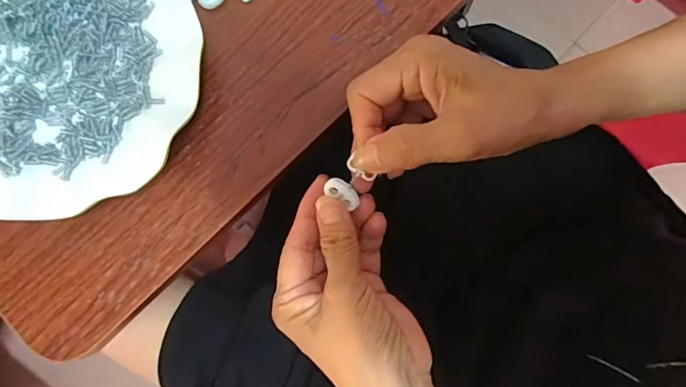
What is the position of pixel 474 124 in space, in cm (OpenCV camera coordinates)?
(6.5, -3.4, 22.9)

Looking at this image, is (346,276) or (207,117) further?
(207,117)

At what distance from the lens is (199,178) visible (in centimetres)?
28.7

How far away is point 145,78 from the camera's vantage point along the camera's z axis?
29.0cm

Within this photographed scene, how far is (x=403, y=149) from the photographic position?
0.232 meters

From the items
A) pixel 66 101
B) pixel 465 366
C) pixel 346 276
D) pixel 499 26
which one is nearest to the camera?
pixel 346 276

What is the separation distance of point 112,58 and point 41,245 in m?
0.124

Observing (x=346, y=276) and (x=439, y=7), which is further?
(x=439, y=7)

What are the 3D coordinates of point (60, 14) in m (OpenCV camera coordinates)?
(-0.182, -0.115, 0.296)

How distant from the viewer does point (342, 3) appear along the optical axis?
0.310 meters

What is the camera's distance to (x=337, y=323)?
24.1cm

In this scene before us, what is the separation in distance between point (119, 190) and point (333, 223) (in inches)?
4.87

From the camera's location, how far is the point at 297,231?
0.271 m

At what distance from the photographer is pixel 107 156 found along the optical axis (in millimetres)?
275

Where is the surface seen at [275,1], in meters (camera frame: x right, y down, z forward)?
(-0.045, -0.130, 0.311)

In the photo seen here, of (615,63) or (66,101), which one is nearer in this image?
(615,63)

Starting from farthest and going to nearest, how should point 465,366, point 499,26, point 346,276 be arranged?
point 499,26 > point 465,366 > point 346,276

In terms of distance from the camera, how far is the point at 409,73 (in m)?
0.244

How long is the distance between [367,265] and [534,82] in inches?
5.71

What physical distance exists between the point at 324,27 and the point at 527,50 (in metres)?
0.663

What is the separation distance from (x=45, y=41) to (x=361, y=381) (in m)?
0.285

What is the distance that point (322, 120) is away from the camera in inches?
11.65

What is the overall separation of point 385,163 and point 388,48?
0.332ft
